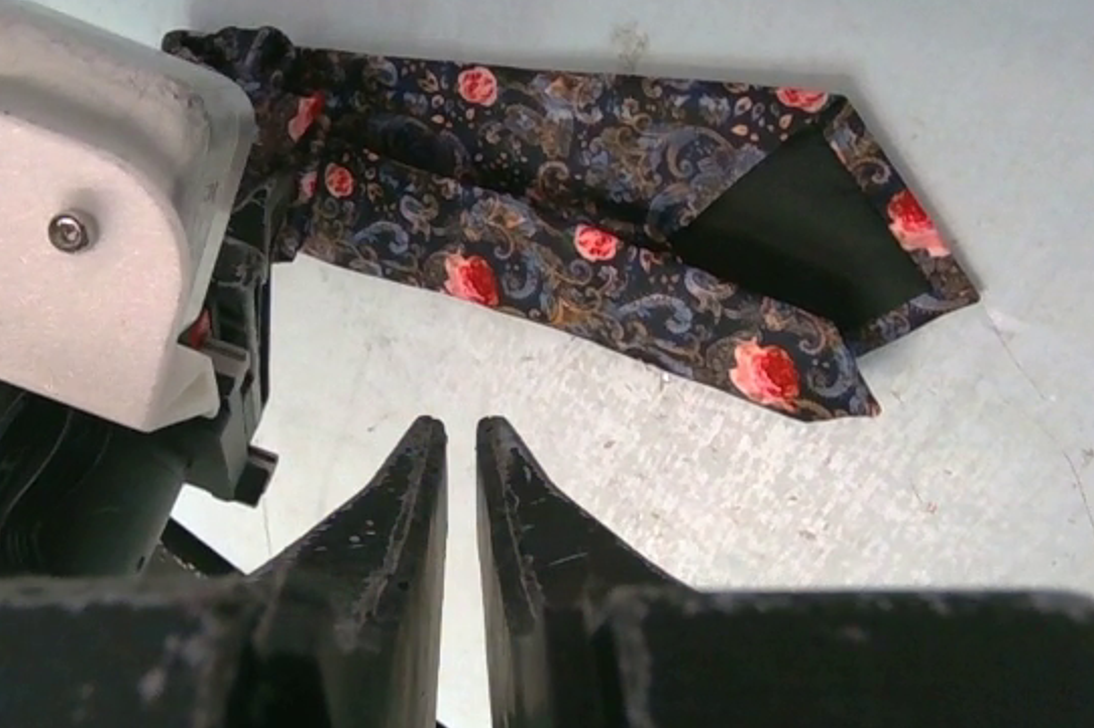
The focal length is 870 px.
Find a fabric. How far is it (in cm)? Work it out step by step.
Pixel: (683, 218)
Endpoints: (524, 317), (599, 74)
Size in the image = √((599 − 524)² + (317 − 74)²) = 254 px
Real size ≈ 6.9 cm
Depth = focal length × real size ÷ size in the image = 870 × 6.9 ÷ 254 = 23.6 cm
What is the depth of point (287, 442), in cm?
33.8
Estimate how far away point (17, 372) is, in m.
0.120
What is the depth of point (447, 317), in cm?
27.9
